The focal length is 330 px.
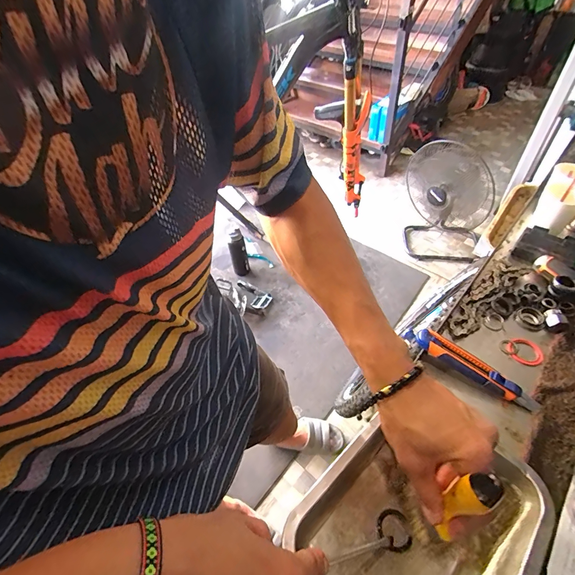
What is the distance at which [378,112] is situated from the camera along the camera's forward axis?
93.17 inches

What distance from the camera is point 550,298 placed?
1.825 ft

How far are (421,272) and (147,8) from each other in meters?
1.92

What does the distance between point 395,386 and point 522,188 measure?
3.125ft

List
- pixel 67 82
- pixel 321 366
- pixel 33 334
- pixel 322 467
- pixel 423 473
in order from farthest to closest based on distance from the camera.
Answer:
pixel 321 366
pixel 322 467
pixel 423 473
pixel 33 334
pixel 67 82

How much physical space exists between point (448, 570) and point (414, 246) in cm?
198.2

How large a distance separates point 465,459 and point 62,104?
1.160 feet

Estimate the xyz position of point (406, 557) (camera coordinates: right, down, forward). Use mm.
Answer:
(122, 276, 339)

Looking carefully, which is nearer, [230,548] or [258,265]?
[230,548]

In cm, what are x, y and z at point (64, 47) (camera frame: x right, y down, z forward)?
(-10.4, -11.2, 15.5)

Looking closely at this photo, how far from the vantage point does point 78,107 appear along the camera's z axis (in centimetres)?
16.6

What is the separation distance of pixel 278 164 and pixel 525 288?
515 mm

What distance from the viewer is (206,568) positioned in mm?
163

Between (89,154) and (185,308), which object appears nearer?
(89,154)

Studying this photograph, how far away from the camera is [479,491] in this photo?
0.24 meters

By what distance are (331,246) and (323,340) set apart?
1.23m

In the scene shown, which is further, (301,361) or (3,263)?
(301,361)

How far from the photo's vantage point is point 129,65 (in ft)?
0.58

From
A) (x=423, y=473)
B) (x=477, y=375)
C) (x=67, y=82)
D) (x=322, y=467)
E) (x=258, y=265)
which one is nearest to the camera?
(x=67, y=82)

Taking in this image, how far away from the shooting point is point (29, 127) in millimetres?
150

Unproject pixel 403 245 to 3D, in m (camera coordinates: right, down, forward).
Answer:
(0.748, -0.267, 2.125)

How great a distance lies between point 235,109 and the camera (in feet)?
0.86

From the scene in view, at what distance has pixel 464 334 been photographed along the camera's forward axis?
52.3 centimetres
